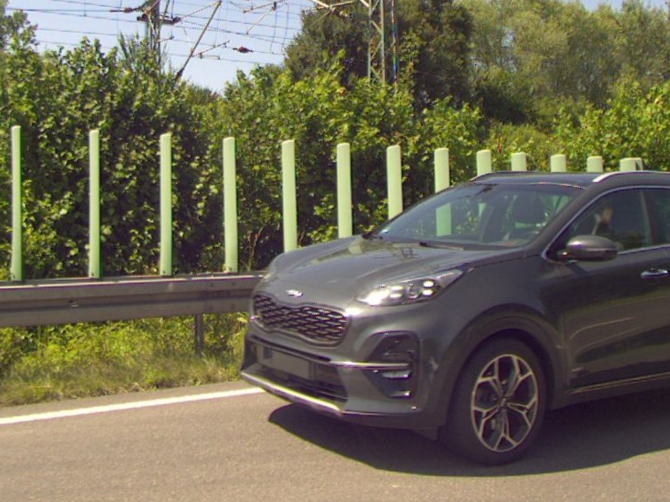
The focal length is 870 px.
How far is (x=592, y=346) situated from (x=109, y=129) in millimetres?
7100

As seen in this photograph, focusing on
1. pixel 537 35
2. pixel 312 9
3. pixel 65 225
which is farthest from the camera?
pixel 537 35

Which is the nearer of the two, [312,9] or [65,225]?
[65,225]

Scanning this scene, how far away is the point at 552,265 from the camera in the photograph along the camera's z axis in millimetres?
5536

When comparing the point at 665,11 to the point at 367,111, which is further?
the point at 665,11

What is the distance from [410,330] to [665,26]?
7355cm

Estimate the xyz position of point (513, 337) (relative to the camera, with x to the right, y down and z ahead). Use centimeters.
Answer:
(105, 49, 549)

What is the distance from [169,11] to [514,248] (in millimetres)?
27210

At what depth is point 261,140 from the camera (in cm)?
1320

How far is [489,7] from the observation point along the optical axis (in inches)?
2518

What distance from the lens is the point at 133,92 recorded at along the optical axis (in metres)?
10.9

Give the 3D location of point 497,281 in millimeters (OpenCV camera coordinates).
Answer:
(990, 177, 5618)

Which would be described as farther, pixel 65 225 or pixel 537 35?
pixel 537 35

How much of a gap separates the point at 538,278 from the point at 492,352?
560 mm

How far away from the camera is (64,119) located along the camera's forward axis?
9.90 meters

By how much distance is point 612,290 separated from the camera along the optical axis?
18.3 feet

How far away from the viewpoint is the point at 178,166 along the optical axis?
1101cm

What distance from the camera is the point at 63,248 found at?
9448 mm

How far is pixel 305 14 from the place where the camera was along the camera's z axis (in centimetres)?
4887

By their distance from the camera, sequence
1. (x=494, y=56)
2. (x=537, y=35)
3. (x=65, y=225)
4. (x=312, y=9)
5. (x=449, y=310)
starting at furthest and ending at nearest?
(x=494, y=56) → (x=537, y=35) → (x=312, y=9) → (x=65, y=225) → (x=449, y=310)

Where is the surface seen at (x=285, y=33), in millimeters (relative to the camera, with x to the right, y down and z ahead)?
(-3047, -12675, 52154)

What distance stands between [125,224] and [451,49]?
43.7 metres

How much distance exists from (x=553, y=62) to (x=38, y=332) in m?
61.6
